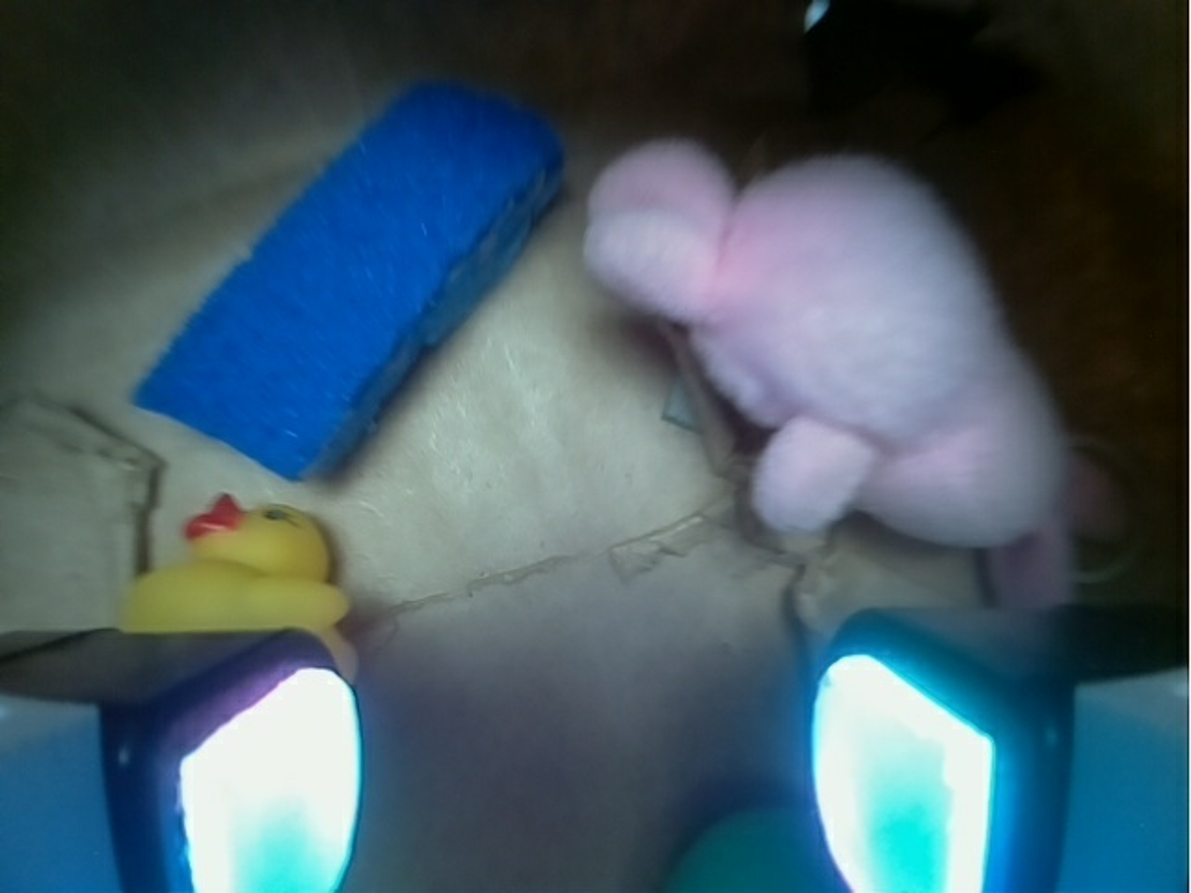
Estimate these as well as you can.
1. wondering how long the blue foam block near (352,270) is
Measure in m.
~0.069 m
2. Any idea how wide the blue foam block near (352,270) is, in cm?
~3.1 cm
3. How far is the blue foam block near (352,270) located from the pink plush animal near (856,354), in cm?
~7.2 cm
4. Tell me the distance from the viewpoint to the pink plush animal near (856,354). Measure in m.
~0.073 m
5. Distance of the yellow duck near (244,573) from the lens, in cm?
~8.3 cm
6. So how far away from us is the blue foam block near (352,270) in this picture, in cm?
~9.3 cm
